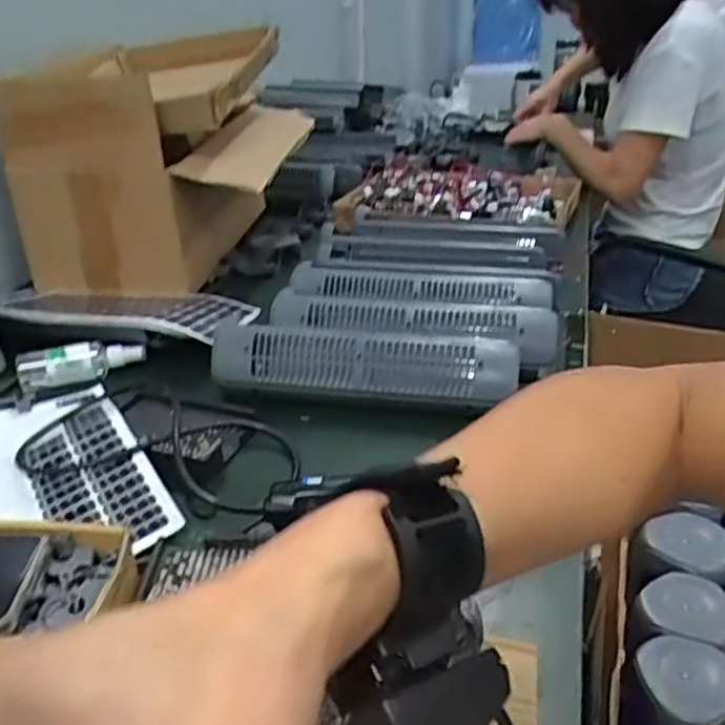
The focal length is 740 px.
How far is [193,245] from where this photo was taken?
98.7 cm

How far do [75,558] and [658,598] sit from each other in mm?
467

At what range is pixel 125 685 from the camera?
159 mm

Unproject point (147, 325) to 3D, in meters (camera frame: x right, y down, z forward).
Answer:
(-0.234, -0.041, 0.811)

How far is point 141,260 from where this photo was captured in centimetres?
96.4

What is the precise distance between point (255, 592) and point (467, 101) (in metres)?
2.574

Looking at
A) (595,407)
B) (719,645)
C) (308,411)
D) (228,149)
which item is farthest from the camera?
(228,149)

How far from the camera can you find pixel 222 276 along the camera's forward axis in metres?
1.082

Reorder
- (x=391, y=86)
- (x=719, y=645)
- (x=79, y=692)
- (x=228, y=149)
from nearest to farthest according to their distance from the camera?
(x=79, y=692), (x=719, y=645), (x=228, y=149), (x=391, y=86)

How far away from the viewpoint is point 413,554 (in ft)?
0.702

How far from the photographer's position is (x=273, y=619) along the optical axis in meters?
0.176

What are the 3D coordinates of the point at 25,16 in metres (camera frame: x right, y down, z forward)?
(-0.803, -0.826, 1.776)

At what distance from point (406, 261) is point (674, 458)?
68.3cm

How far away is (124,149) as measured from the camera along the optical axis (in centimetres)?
87.4

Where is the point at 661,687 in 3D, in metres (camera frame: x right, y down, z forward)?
(0.222, 0.241, 0.552)

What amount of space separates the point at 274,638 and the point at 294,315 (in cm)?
65.0

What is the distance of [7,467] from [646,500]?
55.6 centimetres

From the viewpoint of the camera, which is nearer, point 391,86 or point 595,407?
point 595,407

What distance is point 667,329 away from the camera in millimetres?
1345

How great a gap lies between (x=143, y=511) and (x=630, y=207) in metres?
1.460

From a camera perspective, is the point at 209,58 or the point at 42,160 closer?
the point at 42,160

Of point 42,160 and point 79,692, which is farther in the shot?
point 42,160

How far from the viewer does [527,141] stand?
1907mm
